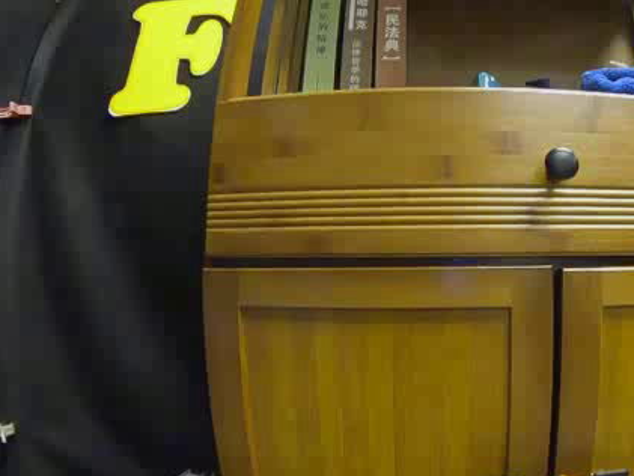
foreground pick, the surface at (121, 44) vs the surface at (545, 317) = surface at (545, 317)
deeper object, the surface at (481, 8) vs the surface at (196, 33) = surface at (196, 33)
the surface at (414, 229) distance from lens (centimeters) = 36
